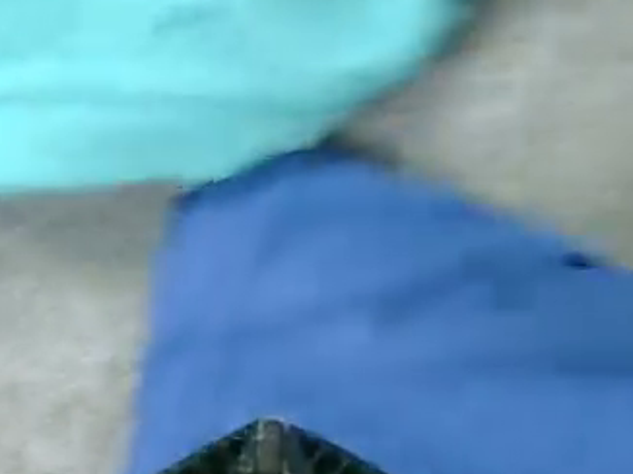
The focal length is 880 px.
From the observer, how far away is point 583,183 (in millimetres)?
191

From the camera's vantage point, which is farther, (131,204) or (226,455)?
(131,204)

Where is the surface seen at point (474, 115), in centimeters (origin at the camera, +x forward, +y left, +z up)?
(18.8, -3.4, 2.6)

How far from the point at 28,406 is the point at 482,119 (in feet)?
0.39

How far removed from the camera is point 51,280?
7.68 inches

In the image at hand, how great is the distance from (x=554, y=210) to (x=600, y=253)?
0.01 meters

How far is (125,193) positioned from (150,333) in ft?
0.10

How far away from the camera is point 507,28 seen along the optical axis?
18.5cm

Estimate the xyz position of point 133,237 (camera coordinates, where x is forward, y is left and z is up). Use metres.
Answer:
(0.193, 0.040, 0.000)

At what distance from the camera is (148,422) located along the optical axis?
0.645 ft

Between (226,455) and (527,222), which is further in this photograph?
(527,222)

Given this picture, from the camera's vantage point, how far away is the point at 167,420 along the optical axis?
19.5 cm

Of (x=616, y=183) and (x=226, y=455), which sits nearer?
(x=226, y=455)

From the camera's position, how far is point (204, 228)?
0.628 feet

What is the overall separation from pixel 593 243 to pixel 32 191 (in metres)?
0.12

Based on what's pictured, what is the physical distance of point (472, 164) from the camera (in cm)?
19.0

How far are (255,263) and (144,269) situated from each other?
25 mm

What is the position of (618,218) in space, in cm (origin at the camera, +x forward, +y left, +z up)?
(19.3, -6.6, 0.4)

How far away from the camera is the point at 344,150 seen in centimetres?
19.0

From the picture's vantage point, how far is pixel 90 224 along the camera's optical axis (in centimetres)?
19.3

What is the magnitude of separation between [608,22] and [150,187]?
0.10 metres
